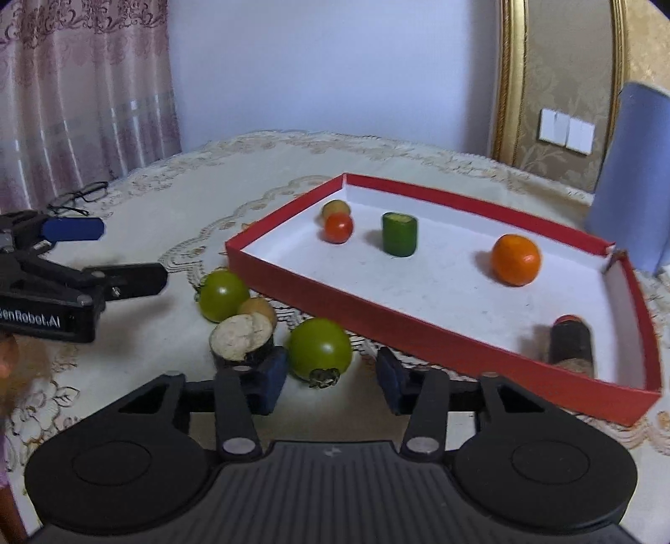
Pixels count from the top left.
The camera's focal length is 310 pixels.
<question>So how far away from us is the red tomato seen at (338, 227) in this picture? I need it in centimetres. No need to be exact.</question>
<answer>about 27 cm</answer>
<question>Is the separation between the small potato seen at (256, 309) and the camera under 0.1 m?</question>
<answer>no</answer>
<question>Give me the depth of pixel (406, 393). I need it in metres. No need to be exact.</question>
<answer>about 0.09 m</answer>
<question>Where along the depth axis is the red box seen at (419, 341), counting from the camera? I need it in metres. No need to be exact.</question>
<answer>about 0.16 m</answer>
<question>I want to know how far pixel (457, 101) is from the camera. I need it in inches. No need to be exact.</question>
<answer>about 30 in</answer>
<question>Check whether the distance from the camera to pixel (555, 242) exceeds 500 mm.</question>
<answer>no</answer>
